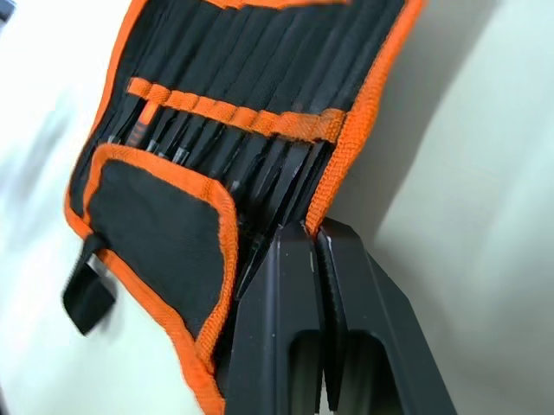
depth of the spot at pixel (x=273, y=229)
approximately 10.9 cm
i need the depth for the spot at pixel (x=441, y=255)
approximately 9.2 cm
Camera-to-spot at pixel (x=248, y=35) range?
approximately 15.8 cm
How far is the spot at pixel (x=45, y=139) from where the picture was taken?
approximately 28.5 cm
